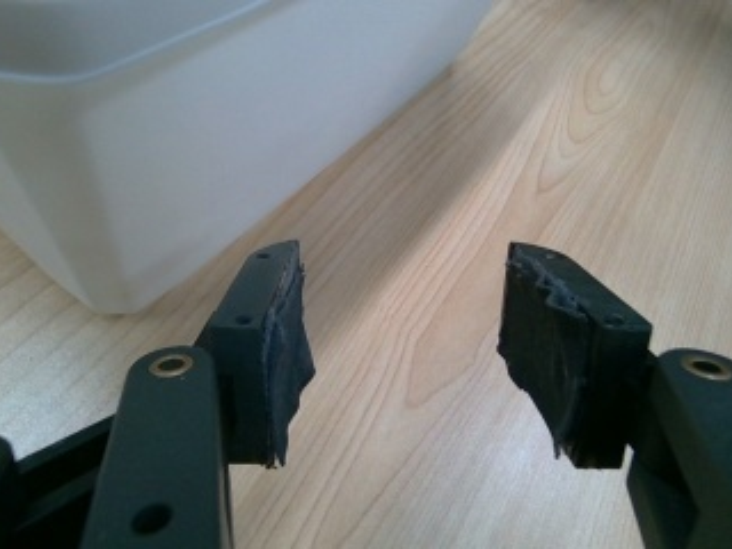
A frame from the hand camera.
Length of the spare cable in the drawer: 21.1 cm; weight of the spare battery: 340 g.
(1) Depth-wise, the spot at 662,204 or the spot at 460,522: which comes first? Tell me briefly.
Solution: That would be the spot at 460,522.
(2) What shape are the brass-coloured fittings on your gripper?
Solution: They are round rings with a hole in the middle.
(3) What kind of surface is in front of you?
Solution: A light wood-grain surface
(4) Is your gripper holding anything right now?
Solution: No, your gripper is open and there is nothing between its fingers.
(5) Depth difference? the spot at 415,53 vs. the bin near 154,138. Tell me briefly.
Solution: Just about 97 millimetres.
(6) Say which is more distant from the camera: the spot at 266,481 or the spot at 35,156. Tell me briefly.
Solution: The spot at 266,481 is more distant.
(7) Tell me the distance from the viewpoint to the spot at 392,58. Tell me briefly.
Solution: The depth is 183 millimetres.
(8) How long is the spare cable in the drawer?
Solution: 21.1 cm
